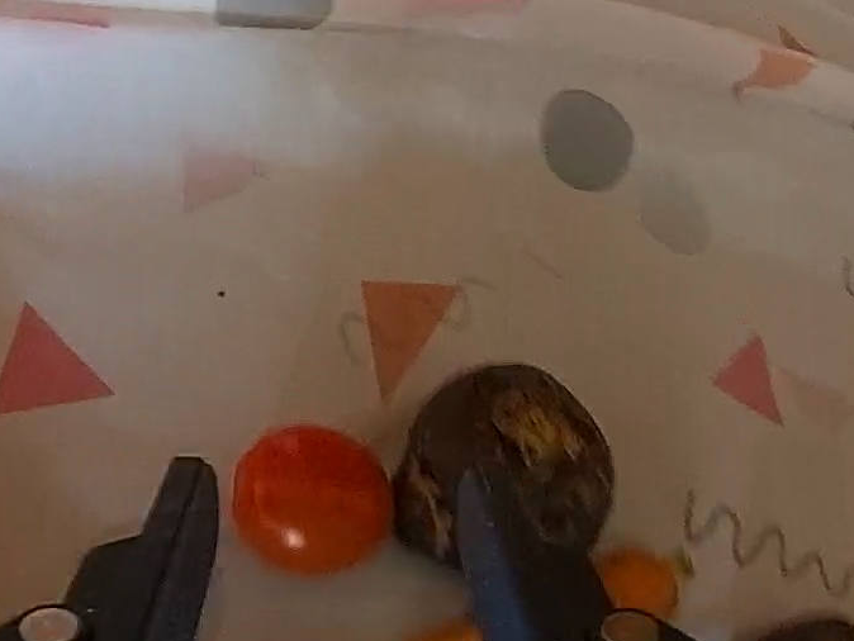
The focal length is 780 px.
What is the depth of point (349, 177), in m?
0.200
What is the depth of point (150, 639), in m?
0.074
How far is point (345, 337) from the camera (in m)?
0.179
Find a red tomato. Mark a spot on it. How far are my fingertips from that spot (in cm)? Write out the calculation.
Where the fingertips would meet: pixel (333, 478), depth ~ 13.1 cm
Red tomato: pixel (309, 487), depth ~ 13.8 cm
Forward = object depth - fingertip depth = 13.8 - 13.1 = 0.7 cm
Right of the fingertips ~ -0.4 cm
Down from the fingertips ~ 0.4 cm
Straight-line distance = sqrt(forward**2 + right**2 + down**2) = sqrt(0.7**2 + (-0.4)**2 + 0.4**2) = 0.9 cm
